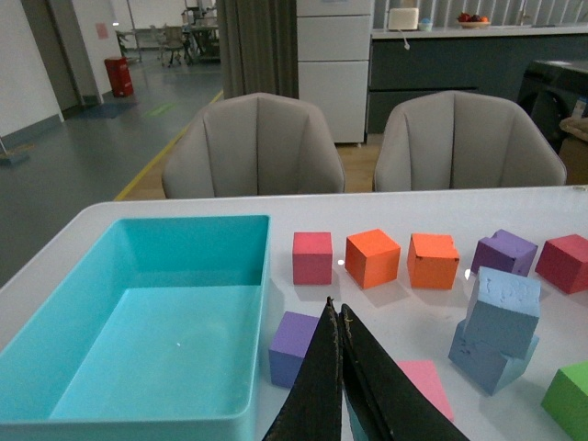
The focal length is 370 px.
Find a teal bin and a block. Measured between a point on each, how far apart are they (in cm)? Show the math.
Teal bin: pixel (140, 349), depth ≈ 47.2 cm
Block: pixel (372, 254), depth ≈ 52.7 cm
Difference in the image plane ≈ 33.4 cm
Depth difference = 52.7 − 47.2 = 5.5 cm
Distance = √(difference in the image plane² + depth difference²) = √(33.4² + 5.5²) = 33.8 cm
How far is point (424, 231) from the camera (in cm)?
69.8
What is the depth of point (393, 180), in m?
0.962
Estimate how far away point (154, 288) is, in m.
0.574
